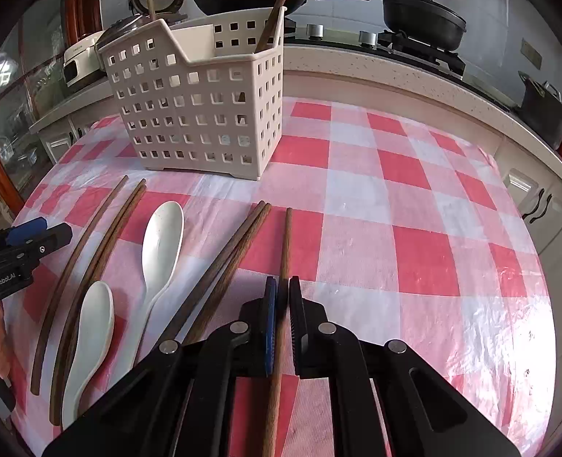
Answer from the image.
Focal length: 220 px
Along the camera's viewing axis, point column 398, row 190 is 0.187 m out.
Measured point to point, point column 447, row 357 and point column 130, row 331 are 0.203 m apart.
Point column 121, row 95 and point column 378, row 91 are 0.343 m apart.
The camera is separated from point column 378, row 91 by 0.281 m.
